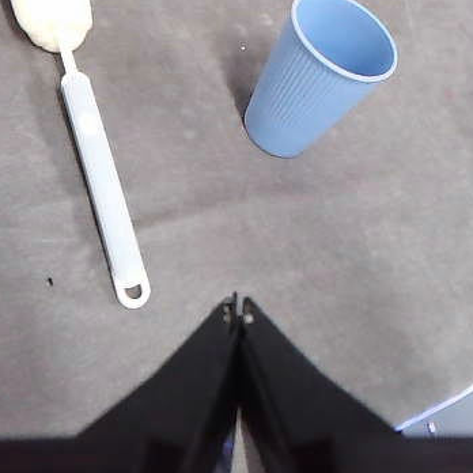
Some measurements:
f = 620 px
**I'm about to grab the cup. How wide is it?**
approx. 2.7 in

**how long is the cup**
approx. 4.8 in

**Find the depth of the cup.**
approx. 15.6 in

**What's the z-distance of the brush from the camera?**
approx. 15.6 in

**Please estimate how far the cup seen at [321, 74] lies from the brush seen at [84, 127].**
approx. 6.1 in

